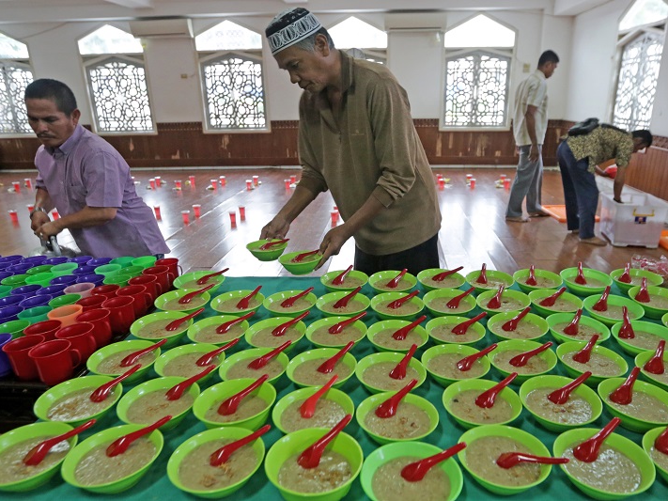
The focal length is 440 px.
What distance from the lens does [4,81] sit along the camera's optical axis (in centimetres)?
814

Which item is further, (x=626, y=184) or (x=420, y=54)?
(x=420, y=54)

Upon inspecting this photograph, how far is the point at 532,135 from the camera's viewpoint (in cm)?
420

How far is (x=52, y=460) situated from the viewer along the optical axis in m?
0.80

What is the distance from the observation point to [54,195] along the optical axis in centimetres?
208

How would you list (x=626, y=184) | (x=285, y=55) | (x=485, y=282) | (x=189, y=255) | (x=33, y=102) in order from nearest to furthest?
(x=285, y=55)
(x=485, y=282)
(x=33, y=102)
(x=189, y=255)
(x=626, y=184)

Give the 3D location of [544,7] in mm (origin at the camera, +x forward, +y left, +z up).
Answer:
(6671, -3198, 3695)

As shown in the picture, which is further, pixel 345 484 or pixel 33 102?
pixel 33 102

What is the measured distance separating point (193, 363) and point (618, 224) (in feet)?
12.2

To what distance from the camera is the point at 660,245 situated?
12.0 ft

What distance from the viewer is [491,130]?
7472 mm

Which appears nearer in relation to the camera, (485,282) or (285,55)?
(285,55)

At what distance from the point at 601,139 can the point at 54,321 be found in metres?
3.88

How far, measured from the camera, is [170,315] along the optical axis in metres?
1.31

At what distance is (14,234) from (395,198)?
183 inches

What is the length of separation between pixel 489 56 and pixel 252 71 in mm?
3991

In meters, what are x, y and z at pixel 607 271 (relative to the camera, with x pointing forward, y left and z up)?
(3.18, -1.99, -0.15)

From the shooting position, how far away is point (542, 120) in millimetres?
4260

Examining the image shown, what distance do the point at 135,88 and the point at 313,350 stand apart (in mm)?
8374

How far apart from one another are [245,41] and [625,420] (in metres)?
7.99

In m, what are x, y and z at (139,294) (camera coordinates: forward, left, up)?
(1.34, 0.58, -0.13)

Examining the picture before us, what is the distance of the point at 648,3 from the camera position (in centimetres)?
468

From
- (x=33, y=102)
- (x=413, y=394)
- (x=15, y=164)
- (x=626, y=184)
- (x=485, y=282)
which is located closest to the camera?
(x=413, y=394)
